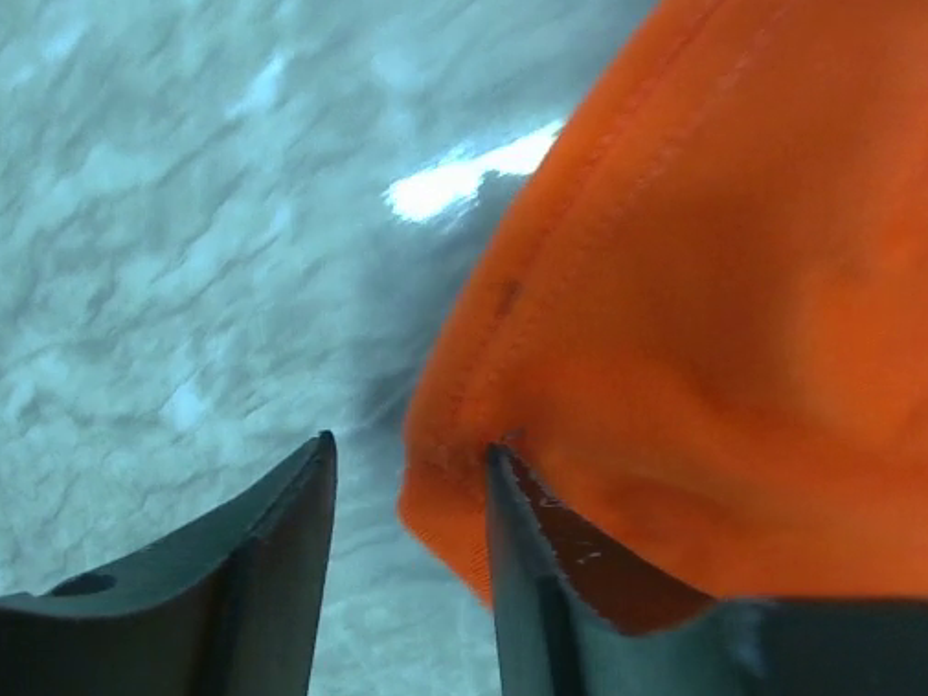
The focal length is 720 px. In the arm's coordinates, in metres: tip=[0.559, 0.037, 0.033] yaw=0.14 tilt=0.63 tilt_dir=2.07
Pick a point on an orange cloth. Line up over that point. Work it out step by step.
Orange cloth: pixel (741, 322)
Going straight down, the gripper lands at: (419, 444)
Error right in the image ≈ 0.062 m
Error up in the image ≈ 0.032 m
Image right, in the arm's axes = (cos(yaw), sin(yaw)) = (cos(0.14), sin(0.14)) = (0.990, 0.140)
Image up, in the arm's axes = (-sin(yaw), cos(yaw)) = (-0.140, 0.990)
Move = error right · image right + error up · image up = 0.062 · (0.990, 0.140) + 0.032 · (-0.140, 0.990) = (0.057, 0.040) m
New position = tip + move = (0.559, 0.037) + (0.057, 0.040) = (0.616, 0.077) m
Distance to move = √(0.057² + 0.040²) = 0.070 m
Lined up before moving (within 0.02 m)? 0.070 ≥ 0.02, so no
